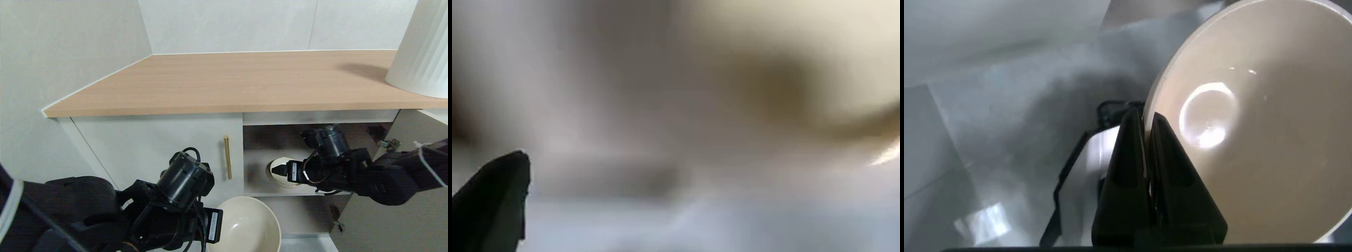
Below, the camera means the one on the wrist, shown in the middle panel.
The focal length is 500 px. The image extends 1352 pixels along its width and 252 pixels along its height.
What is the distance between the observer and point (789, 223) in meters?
0.23

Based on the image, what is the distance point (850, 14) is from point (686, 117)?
0.304 ft

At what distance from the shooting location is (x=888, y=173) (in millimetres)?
223

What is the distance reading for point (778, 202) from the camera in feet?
0.77

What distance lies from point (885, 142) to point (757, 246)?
0.08 metres

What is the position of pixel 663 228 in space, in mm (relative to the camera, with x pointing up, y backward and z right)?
(-53, -252, -6)

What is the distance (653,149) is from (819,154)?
0.272 feet

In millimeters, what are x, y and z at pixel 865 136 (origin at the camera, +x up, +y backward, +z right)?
(-5, -229, 88)

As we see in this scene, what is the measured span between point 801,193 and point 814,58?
65mm

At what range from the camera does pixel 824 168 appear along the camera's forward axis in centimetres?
23.2

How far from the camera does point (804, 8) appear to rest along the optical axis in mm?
249

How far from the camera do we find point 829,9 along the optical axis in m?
0.25

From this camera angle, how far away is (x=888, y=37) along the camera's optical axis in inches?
9.27

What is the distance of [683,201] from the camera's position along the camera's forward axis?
25.1cm

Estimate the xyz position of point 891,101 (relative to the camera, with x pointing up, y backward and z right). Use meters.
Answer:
(0.011, -0.229, 0.099)

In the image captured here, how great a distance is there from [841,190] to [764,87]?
61 millimetres

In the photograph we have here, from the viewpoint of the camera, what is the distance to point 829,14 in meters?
0.25

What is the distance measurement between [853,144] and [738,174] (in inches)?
2.19
